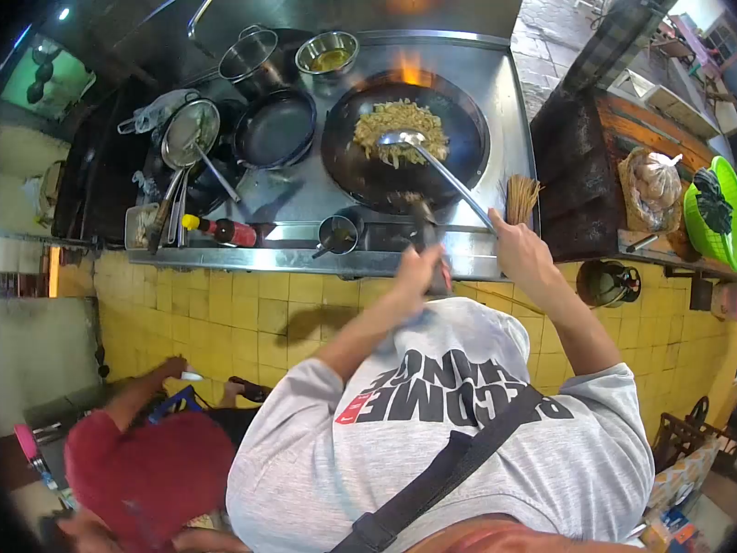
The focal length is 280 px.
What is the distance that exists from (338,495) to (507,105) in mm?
964

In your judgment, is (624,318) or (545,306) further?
(624,318)

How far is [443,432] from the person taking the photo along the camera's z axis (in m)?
0.203

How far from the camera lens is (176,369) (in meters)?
0.806

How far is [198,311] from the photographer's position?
5.173 ft

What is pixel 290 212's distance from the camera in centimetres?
78.2

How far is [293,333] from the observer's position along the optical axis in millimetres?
1427

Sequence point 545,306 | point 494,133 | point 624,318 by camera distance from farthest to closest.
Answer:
point 624,318
point 494,133
point 545,306

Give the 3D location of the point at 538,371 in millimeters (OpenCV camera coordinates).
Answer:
(884, 503, 1227)

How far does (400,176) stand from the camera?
655 millimetres

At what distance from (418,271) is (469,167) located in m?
0.363

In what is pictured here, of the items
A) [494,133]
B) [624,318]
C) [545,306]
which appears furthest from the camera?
[624,318]

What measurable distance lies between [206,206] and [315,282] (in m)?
0.739

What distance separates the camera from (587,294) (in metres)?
1.102

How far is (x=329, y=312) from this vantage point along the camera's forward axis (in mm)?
1417

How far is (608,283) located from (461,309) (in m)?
1.115

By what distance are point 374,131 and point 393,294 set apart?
1.445 ft

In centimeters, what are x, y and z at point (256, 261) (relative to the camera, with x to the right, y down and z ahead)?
(-32.6, -4.4, 78.0)

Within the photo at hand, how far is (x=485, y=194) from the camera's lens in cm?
69.6

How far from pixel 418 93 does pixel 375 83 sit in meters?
0.112

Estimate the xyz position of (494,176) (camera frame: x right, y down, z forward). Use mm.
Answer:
(345, -277, 694)
